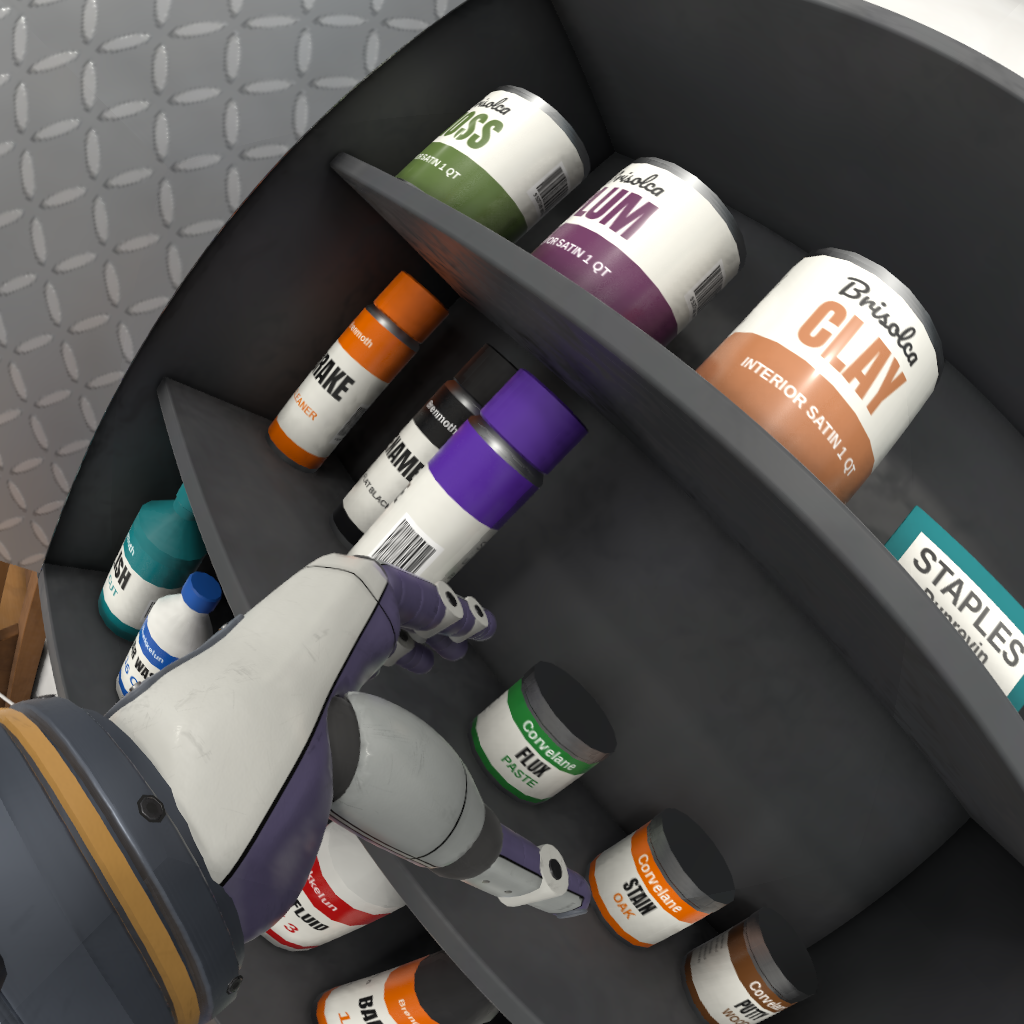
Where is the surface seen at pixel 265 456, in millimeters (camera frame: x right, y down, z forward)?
(-217, -49, 411)

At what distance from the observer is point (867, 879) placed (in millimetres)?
267

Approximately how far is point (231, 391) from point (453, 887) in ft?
1.442

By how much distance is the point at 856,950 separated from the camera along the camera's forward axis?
22.1 cm

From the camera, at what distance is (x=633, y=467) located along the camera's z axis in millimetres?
417

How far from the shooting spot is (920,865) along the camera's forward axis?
0.248 meters

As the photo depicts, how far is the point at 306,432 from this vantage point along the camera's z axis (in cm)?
42.8

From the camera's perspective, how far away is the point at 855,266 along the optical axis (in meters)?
0.192

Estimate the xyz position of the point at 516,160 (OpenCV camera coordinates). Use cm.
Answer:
(0.3, -24.9, 30.3)

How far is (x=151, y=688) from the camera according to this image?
0.220 ft

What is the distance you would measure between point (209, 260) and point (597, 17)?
1.251ft

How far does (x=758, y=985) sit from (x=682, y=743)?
0.662 feet

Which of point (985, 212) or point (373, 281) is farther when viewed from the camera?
point (373, 281)

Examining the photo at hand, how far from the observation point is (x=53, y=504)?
0.331 meters

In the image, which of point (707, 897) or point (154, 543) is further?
point (154, 543)

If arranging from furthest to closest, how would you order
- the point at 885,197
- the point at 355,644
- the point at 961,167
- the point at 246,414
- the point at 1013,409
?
1. the point at 246,414
2. the point at 1013,409
3. the point at 885,197
4. the point at 961,167
5. the point at 355,644

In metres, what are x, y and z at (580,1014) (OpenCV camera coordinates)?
(0.035, 0.253, 0.166)

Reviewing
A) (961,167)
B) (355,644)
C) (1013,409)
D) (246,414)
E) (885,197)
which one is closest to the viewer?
(355,644)

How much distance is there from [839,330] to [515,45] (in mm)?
383

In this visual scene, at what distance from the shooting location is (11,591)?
1078 millimetres

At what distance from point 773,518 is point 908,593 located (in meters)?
0.069

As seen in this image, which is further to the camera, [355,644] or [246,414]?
[246,414]

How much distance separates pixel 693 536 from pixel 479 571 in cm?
19.0
